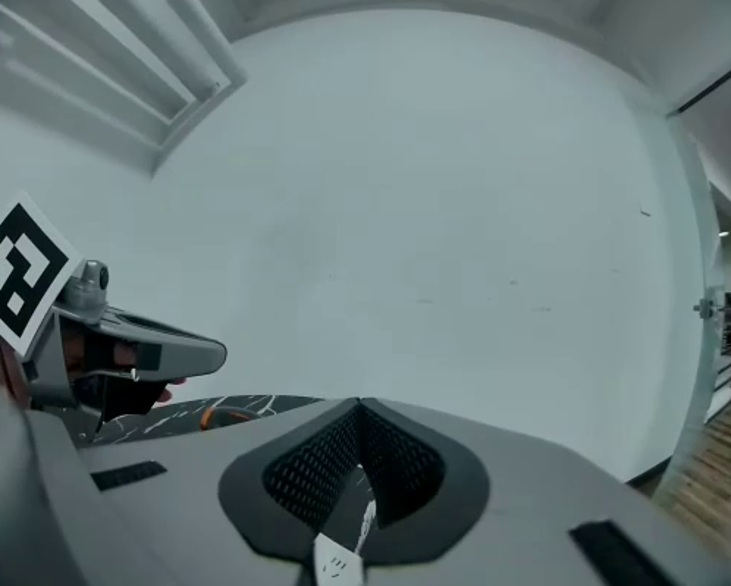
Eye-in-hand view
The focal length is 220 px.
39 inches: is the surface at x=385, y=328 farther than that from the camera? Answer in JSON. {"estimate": false}
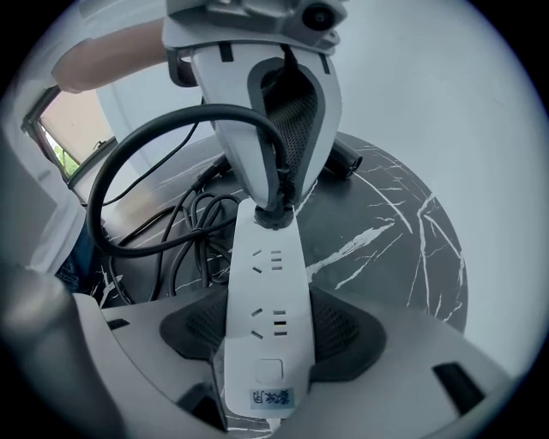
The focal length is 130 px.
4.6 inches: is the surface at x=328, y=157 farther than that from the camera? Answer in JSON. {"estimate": true}
